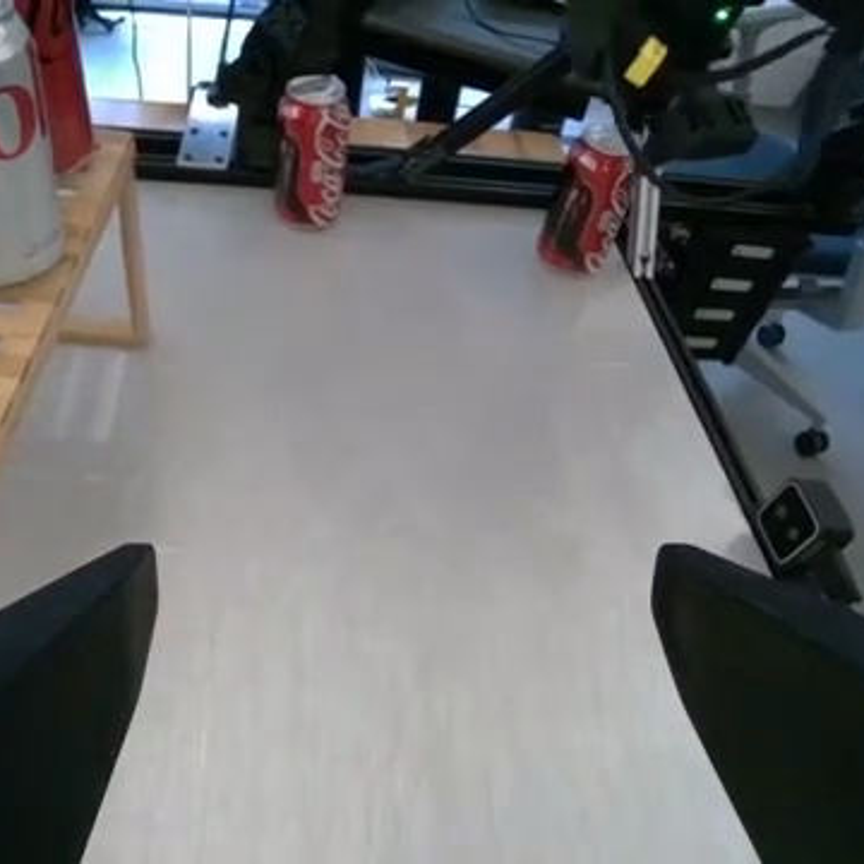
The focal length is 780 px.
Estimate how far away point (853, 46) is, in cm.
45.2
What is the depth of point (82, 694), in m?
0.081
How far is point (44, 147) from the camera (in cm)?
34.3
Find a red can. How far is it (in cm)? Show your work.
Pixel: (313, 106)
Edge pixels: (310, 226), (315, 75)
Apparent span = √((315 − 310)² + (226 − 75)²) = 151 px
Physical span ≈ 12.9 cm
Depth = focal length × physical span / apparent span = 780 × 12.9 / 151 = 66.6 cm
